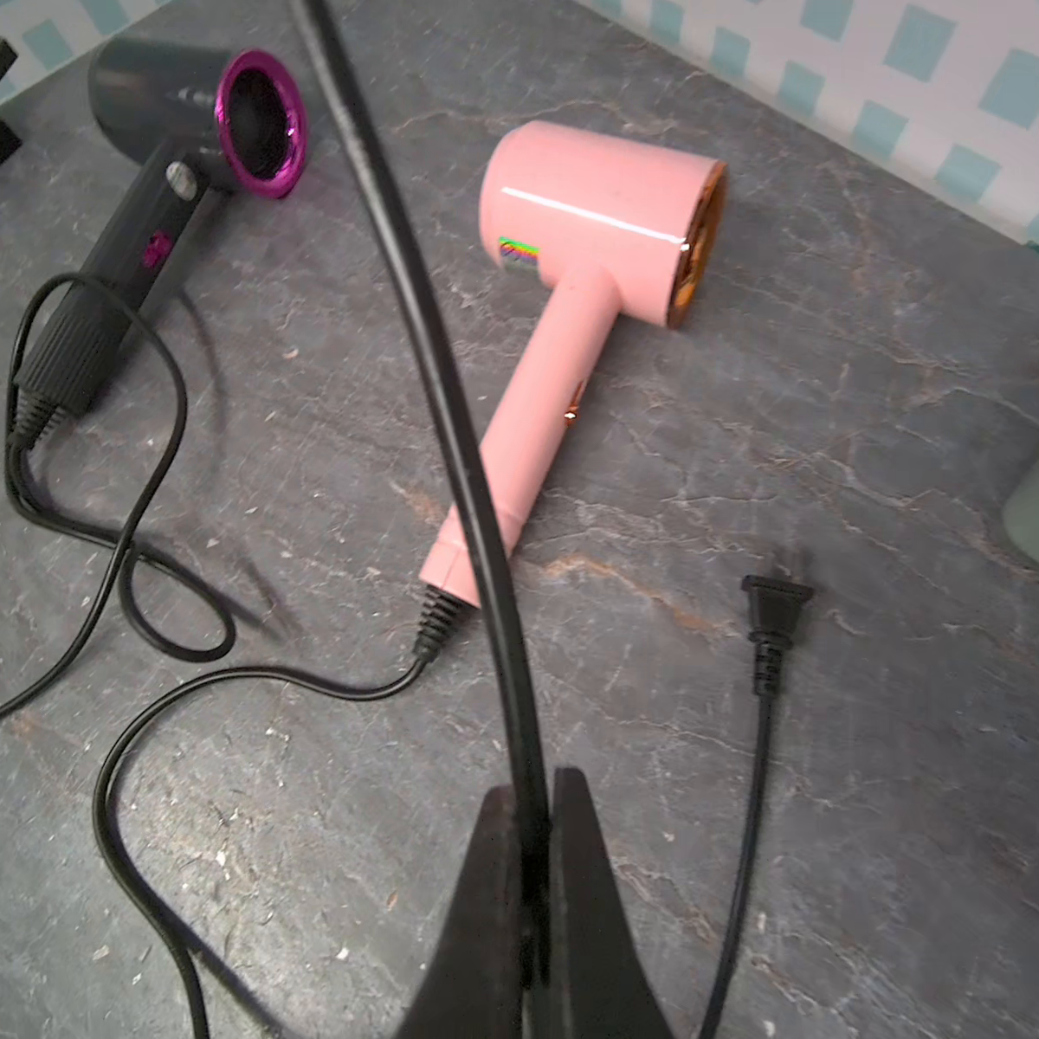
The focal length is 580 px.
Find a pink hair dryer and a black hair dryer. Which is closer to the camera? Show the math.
Pink hair dryer: at (596, 210), depth ≈ 27.5 cm
Black hair dryer: at (198, 113), depth ≈ 34.0 cm
Compare the depths: 27.5 < 34.0
Closer: pink hair dryer
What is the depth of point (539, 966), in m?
0.076
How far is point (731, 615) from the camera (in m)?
0.262
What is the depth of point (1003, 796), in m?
0.225
